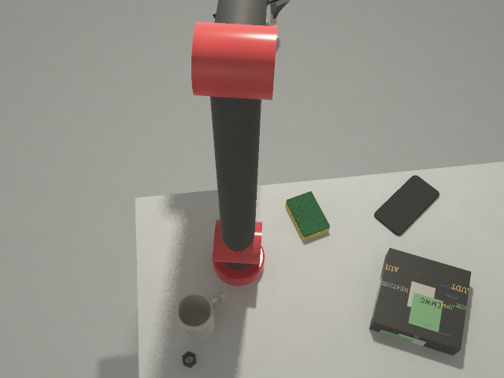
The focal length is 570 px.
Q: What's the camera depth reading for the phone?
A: 1.28 meters
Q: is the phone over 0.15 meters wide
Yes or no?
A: no
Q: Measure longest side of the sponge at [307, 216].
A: 0.10 meters
